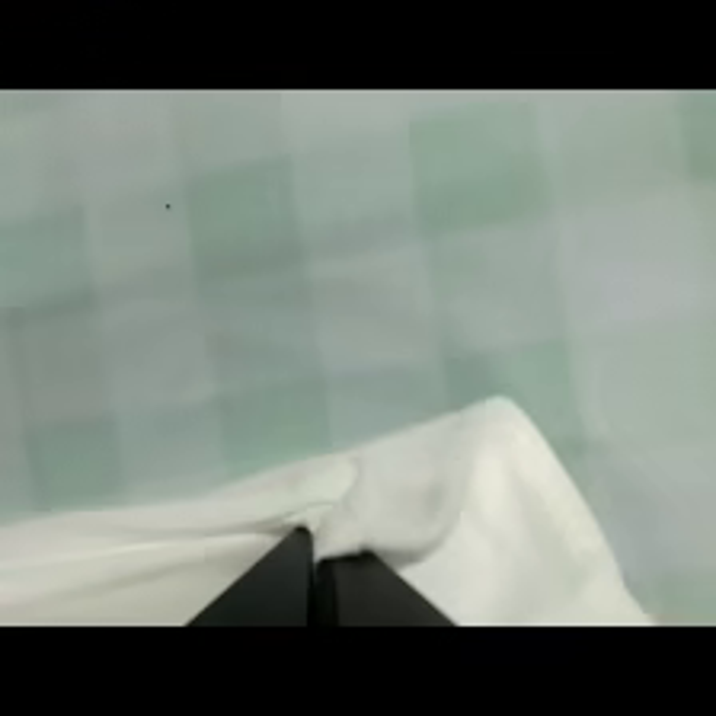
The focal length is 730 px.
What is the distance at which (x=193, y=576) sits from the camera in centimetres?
25.3

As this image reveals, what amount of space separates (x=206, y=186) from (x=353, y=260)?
58 mm

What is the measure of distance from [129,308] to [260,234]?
5.4 cm

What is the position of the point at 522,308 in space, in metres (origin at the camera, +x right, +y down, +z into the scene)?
(0.067, -0.028, 0.231)

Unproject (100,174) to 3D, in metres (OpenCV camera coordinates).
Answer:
(-0.075, -0.079, 0.260)

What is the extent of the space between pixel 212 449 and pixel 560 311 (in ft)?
0.406

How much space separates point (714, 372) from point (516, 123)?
9.7cm

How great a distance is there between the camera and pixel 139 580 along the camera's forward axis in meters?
0.257

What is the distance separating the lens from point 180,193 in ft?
0.834

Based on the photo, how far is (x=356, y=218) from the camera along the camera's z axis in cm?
24.1

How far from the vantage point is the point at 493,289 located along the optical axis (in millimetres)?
232

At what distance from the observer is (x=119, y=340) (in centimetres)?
26.1

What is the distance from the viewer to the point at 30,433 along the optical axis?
0.273 meters

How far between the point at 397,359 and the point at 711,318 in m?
0.094

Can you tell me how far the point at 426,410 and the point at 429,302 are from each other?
1.40 inches

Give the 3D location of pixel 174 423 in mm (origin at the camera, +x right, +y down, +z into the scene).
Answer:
(-48, 9, 258)

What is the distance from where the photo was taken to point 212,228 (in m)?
0.252

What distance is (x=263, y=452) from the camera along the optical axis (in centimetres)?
25.2
